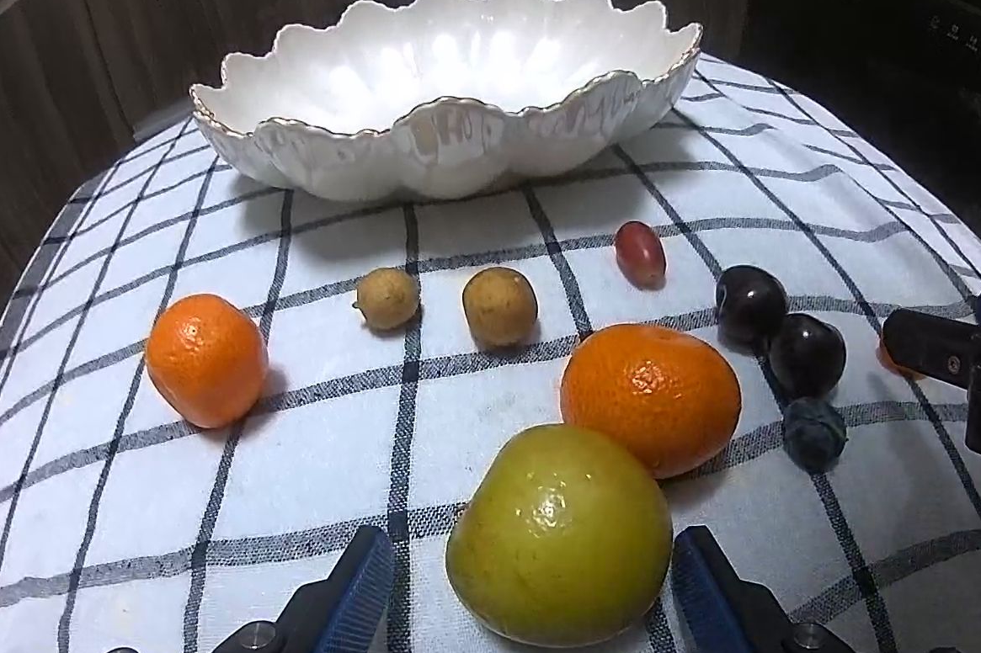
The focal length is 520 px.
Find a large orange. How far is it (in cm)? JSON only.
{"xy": [653, 397], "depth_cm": 11.5}
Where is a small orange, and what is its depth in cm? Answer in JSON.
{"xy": [206, 359], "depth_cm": 13.1}
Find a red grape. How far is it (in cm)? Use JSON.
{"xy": [642, 254], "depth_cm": 18.3}
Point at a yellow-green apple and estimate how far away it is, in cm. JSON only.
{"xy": [560, 536], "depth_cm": 8.8}
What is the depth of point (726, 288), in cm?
16.3
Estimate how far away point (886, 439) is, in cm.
14.3
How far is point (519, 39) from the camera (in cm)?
31.1
